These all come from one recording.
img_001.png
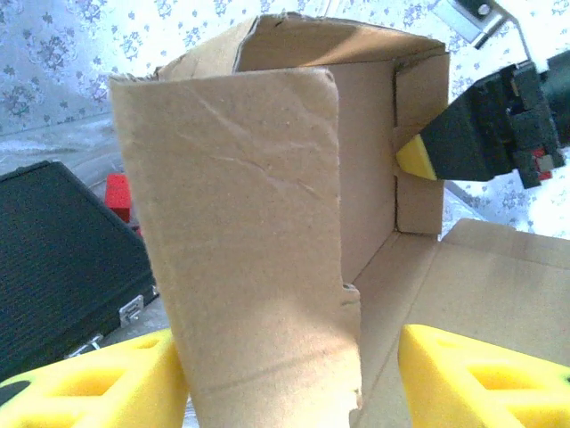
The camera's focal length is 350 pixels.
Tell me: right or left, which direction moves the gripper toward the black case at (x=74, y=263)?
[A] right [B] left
B

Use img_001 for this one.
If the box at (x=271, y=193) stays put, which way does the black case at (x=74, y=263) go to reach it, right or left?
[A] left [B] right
B

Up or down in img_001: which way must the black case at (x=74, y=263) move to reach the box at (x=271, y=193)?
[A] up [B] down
A

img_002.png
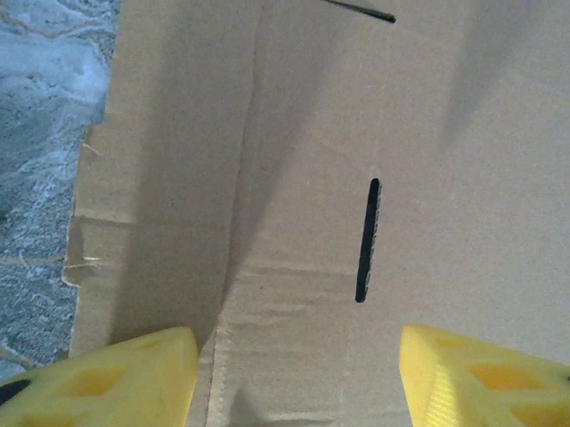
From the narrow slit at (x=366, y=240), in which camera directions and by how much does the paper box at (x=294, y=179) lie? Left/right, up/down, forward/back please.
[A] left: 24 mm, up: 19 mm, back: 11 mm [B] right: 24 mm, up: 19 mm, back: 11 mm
A

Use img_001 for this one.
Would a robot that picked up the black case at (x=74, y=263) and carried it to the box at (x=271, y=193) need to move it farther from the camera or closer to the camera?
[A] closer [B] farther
A

